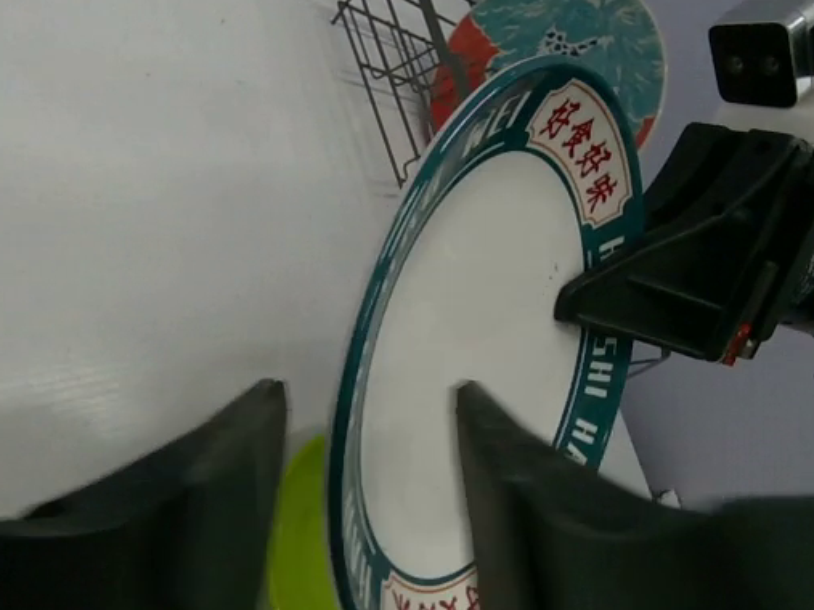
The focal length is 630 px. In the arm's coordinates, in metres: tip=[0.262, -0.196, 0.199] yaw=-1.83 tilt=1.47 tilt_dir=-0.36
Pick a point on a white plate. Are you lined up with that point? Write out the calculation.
White plate: pixel (525, 195)
Where the gripper would land if lowered straight down: (59, 521)
Error right in the image ≈ 0.056 m
Error up in the image ≈ 0.085 m
Image right, in the arm's axes = (cos(yaw), sin(yaw)) = (cos(-1.83), sin(-1.83)) = (-0.256, -0.967)
Image up, in the arm's axes = (-sin(yaw), cos(yaw)) = (0.967, -0.256)
Move = error right × image right + error up × image up = 0.056 × (-0.256, -0.967) + 0.085 × (0.967, -0.256) = (0.068, -0.076) m
New position = tip + move = (0.262, -0.196) + (0.068, -0.076) = (0.330, -0.272) m
Distance to move = √(0.068² + (-0.076)²) = 0.102 m
Lined up (within 0.02 m)? 0.102 ≥ 0.02, so no
